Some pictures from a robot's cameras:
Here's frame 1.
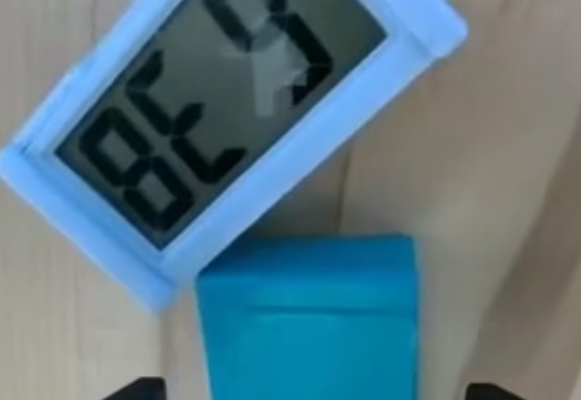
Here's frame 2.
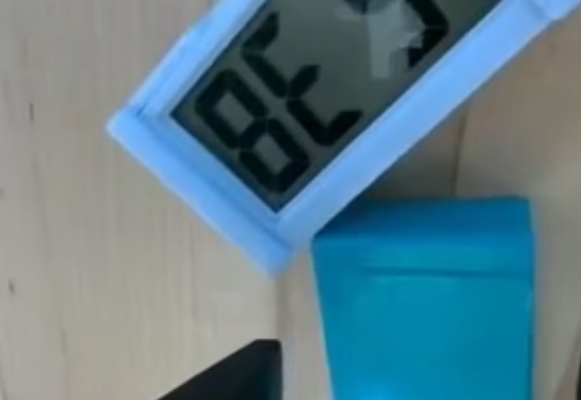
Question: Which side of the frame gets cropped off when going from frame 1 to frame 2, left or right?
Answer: right

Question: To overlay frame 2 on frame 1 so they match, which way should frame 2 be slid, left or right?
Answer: left

